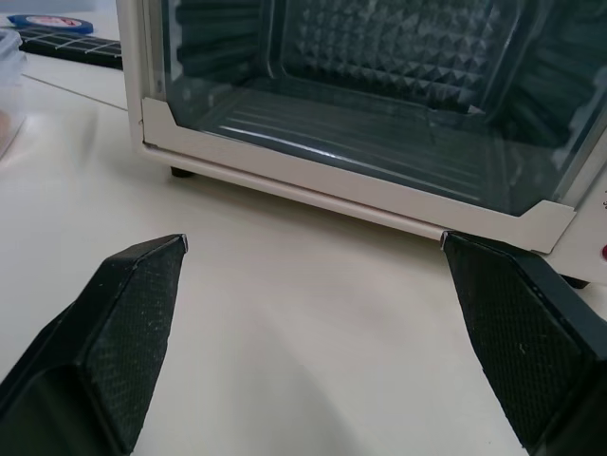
closer one? the spot at column 480, row 25 / the spot at column 157, row 150
Tell me briefly.
Answer:
The spot at column 157, row 150, it seems.
Tell me if the spot at column 119, row 289 is farther away than the spot at column 59, row 153. True or false?
Answer:
False
Would you say the spot at column 292, row 223 sits under 400 mm away from the camera? True or false?
Answer:
True
What's the z-distance of the spot at column 451, row 66 from the camera? Tell me briefly.
Answer:
347 mm.
Estimate depth: the spot at column 574, row 314. Tell me briefly.
Answer:
I'd estimate 61 mm.
